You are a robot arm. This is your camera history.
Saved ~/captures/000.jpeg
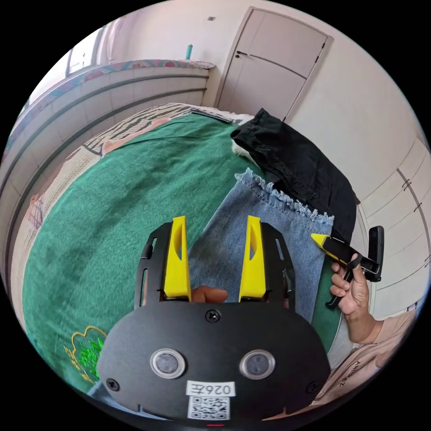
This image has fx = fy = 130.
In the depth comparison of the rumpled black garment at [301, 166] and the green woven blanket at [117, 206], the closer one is the green woven blanket.
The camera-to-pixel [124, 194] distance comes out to 23 cm.
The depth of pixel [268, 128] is 35 cm.
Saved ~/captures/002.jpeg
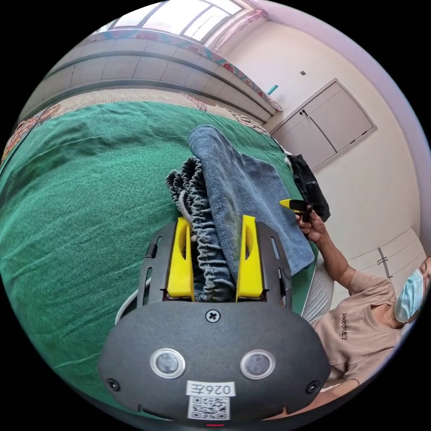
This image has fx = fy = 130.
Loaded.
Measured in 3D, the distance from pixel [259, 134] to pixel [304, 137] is 225 cm.
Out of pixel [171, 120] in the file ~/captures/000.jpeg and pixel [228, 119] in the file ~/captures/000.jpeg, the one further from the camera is pixel [228, 119] in the file ~/captures/000.jpeg.
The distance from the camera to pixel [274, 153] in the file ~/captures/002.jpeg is 78 cm.
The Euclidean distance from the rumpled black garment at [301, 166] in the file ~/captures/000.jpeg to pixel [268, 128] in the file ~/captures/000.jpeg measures 18 cm.
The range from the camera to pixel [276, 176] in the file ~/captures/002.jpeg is 41 cm.
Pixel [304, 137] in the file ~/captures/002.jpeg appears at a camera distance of 194 cm.
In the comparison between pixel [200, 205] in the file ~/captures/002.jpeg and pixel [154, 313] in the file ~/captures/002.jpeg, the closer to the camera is pixel [154, 313] in the file ~/captures/002.jpeg.
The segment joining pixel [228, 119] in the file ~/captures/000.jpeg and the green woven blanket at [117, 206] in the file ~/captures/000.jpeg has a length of 60 cm.
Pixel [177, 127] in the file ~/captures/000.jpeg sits 38 cm from the camera.
